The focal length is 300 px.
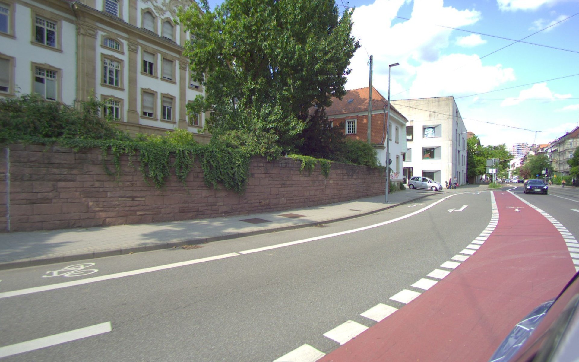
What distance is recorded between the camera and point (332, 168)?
17526mm

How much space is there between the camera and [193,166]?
10.4 meters

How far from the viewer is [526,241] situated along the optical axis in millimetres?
7476

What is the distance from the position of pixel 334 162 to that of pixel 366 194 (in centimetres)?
609

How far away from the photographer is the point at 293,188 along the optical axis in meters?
14.3

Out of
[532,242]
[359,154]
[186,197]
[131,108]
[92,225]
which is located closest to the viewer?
[532,242]

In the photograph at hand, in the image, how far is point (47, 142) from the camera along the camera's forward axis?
8.16 meters

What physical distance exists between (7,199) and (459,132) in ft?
191

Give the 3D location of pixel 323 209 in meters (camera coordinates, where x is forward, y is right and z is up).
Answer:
(14.34, 1.79, -1.47)

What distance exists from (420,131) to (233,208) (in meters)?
44.0

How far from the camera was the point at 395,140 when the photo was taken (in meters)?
32.4

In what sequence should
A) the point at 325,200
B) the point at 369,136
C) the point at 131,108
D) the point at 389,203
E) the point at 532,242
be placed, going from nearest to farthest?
the point at 532,242
the point at 325,200
the point at 389,203
the point at 369,136
the point at 131,108

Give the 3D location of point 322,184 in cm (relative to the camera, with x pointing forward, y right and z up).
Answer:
(1649, 205, -38)

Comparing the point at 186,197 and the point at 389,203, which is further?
the point at 389,203

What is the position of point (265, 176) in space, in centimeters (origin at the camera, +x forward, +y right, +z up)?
(1293, -87, 7)

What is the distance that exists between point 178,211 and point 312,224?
4718 millimetres

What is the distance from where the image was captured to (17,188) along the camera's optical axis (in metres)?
7.88

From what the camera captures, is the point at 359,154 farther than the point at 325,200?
Yes

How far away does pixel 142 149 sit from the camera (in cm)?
943

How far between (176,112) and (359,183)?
2293cm

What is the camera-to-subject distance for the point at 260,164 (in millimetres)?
12681

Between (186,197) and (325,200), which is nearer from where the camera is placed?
(186,197)

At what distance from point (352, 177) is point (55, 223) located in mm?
16125
